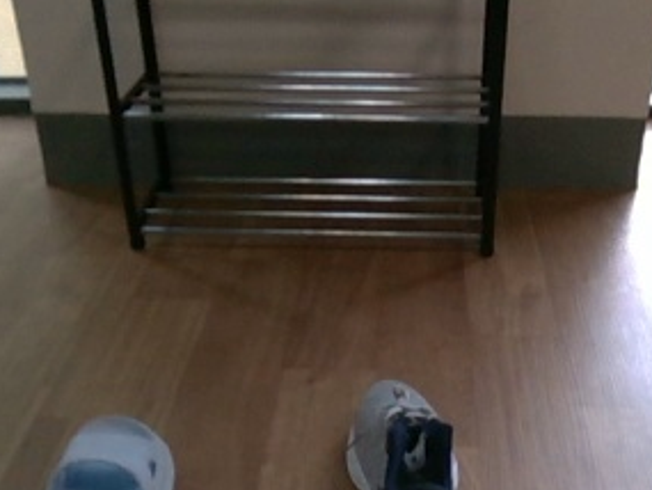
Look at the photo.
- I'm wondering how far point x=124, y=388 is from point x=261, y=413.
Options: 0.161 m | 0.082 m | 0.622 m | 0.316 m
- 0.161 m
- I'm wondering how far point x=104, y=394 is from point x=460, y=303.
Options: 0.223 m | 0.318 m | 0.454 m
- 0.454 m
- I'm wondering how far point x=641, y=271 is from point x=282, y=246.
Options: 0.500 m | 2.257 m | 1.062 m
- 0.500 m
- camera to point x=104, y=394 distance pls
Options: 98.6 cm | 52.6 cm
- 98.6 cm
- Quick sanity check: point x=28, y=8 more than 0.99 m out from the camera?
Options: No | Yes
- Yes
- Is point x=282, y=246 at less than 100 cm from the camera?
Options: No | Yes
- No
